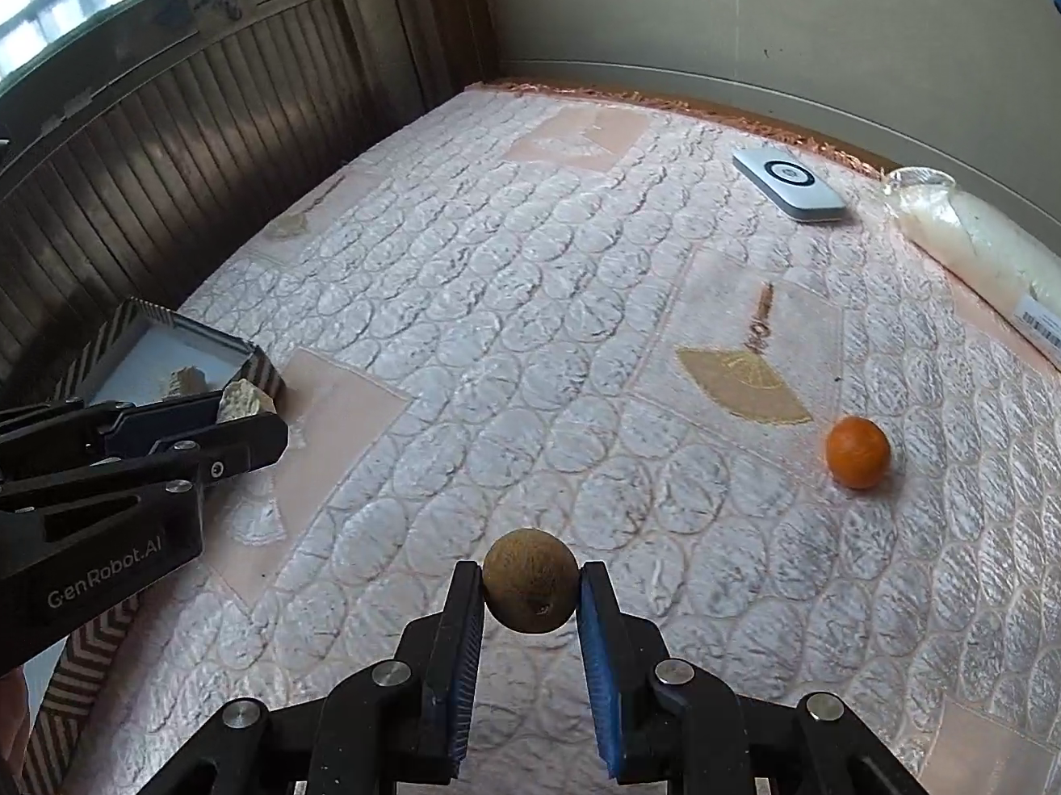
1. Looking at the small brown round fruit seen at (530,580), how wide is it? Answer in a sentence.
The width of the small brown round fruit seen at (530,580) is 2.3 cm.
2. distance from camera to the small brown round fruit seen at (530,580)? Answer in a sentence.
Seen from the camera, the small brown round fruit seen at (530,580) lies at a depth of 11.1 cm.
